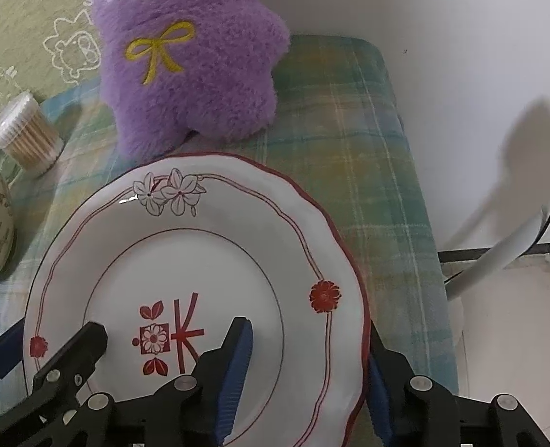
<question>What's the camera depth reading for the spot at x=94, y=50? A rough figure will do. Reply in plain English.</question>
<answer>In camera coordinates, the spot at x=94, y=50 has a depth of 25 cm.</answer>
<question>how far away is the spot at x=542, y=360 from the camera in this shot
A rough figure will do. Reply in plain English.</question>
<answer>Along the camera's viewing axis, the spot at x=542, y=360 is 59 cm out.</answer>
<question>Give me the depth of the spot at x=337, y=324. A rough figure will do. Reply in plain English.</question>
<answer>Seen from the camera, the spot at x=337, y=324 lies at a depth of 10 cm.</answer>
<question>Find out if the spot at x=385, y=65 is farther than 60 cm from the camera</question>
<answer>No</answer>
